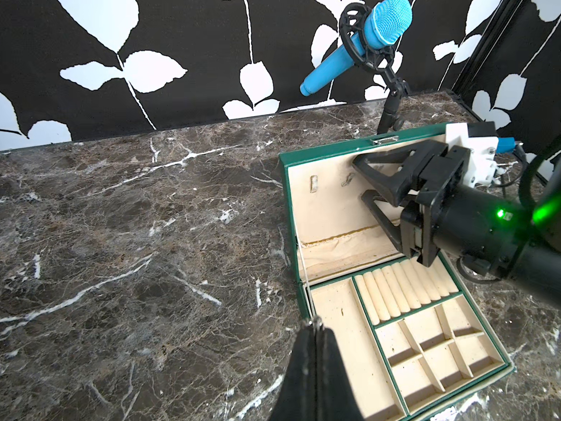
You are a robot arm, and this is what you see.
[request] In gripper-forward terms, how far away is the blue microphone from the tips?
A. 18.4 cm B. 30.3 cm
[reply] B. 30.3 cm
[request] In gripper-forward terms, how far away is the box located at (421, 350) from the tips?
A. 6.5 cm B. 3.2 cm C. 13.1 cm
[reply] C. 13.1 cm
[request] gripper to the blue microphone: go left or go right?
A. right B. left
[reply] A. right
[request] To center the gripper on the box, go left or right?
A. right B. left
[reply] A. right
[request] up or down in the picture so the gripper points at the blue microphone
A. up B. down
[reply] A. up
